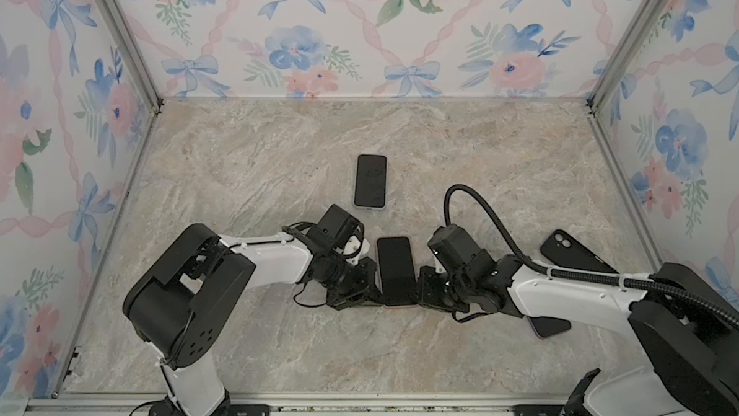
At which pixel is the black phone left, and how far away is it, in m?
(370, 175), 1.073 m
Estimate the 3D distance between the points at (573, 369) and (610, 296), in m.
0.401
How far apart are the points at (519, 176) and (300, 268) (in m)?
0.638
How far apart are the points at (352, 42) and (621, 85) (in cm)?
69.4
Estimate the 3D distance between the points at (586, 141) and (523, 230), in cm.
32.9
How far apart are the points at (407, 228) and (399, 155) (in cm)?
20.0
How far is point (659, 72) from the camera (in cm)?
104.1
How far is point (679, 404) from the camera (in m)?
0.477
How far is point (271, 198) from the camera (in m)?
1.047
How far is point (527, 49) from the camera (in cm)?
115.0
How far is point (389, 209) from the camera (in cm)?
102.8
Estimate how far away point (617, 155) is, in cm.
119.2
